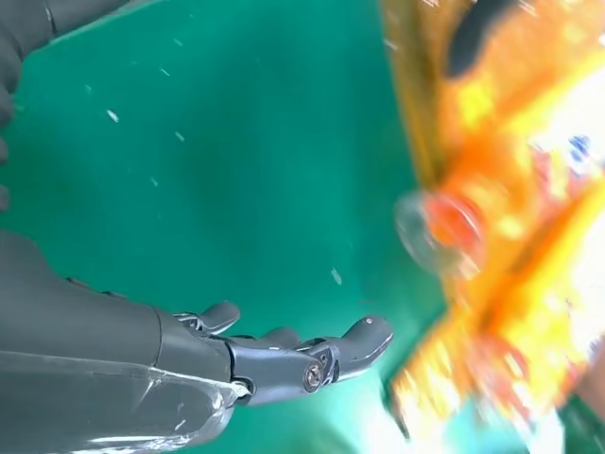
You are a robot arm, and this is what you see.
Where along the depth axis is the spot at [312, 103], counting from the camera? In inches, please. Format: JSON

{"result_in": 9.3}

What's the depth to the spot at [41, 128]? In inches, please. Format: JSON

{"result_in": 6.2}

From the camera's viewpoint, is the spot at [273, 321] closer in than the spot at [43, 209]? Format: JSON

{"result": false}

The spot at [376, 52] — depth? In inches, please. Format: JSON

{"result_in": 10.2}

